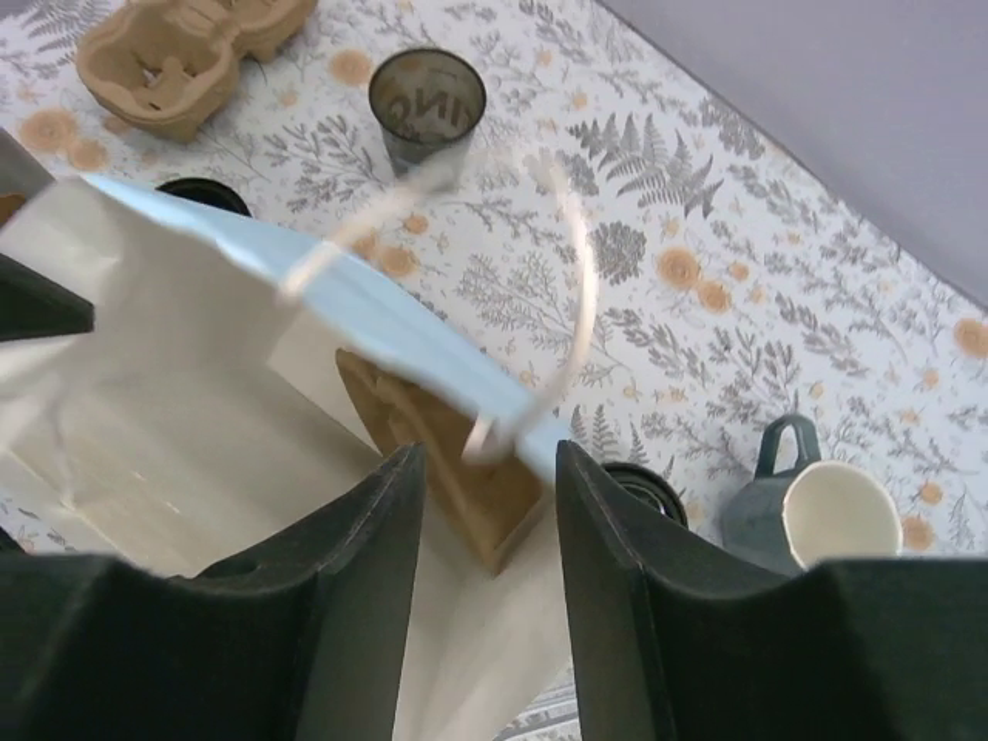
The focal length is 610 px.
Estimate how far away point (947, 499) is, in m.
0.52
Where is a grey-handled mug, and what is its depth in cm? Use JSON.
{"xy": [800, 516], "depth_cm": 39.8}
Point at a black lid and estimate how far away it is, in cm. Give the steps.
Location: (207, 192)
Edge pixels: (170, 181), (244, 202)
Apparent size = sqrt((244 - 170)**2 + (202 - 181)**2) = 77 px
Physical size ~ 6.0 cm
Depth = focal length * physical size / apparent size = 610 * 6.0 / 77 = 47.5 cm
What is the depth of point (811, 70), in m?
0.54
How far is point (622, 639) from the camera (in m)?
0.07
